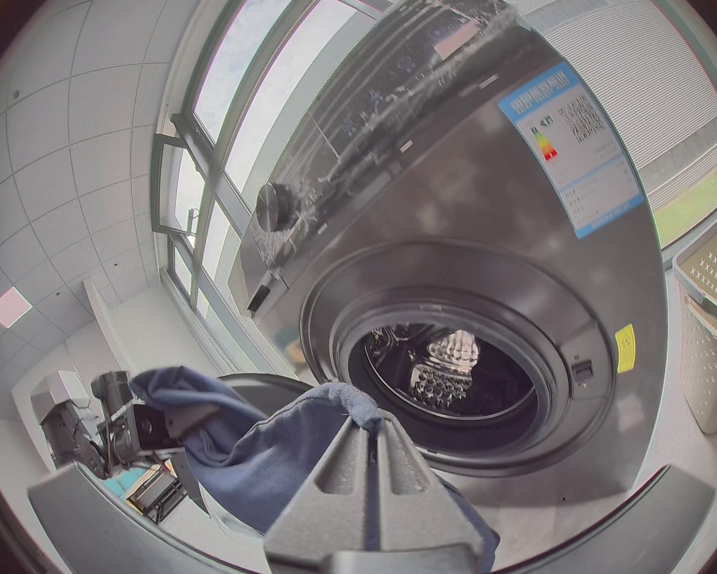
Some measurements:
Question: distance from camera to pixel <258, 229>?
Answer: 11.4 in

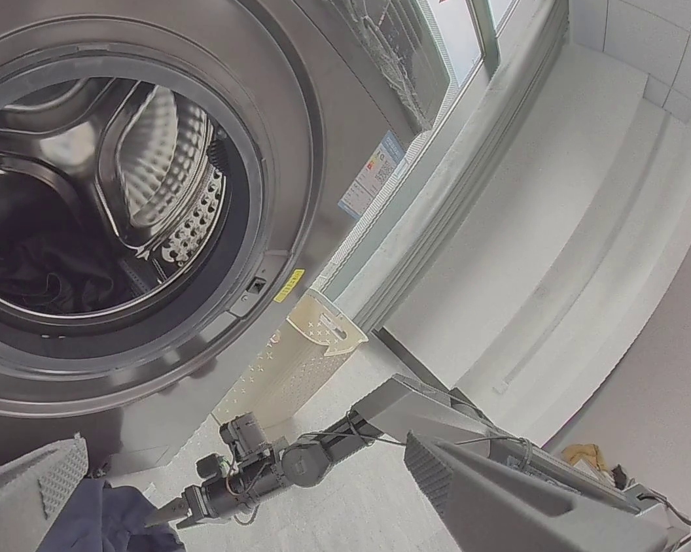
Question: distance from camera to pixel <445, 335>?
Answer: 96.2 in

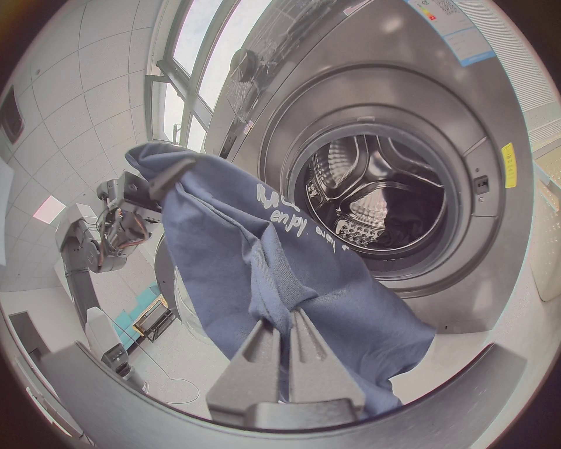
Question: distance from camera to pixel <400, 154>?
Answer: 13.6 in

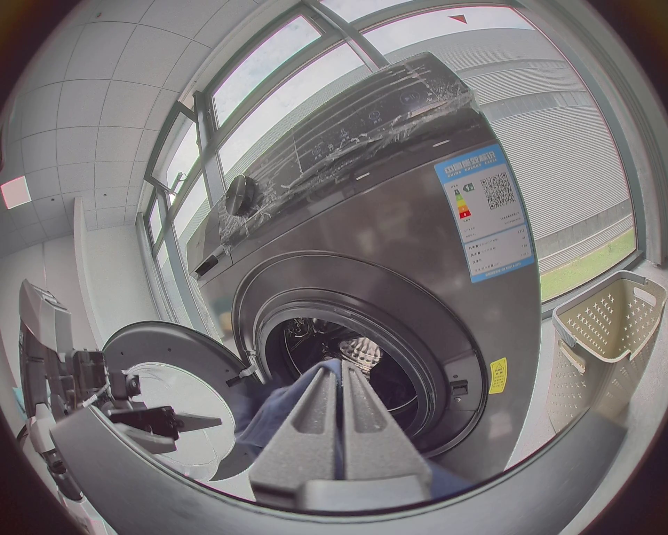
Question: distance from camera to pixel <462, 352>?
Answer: 6.0 in

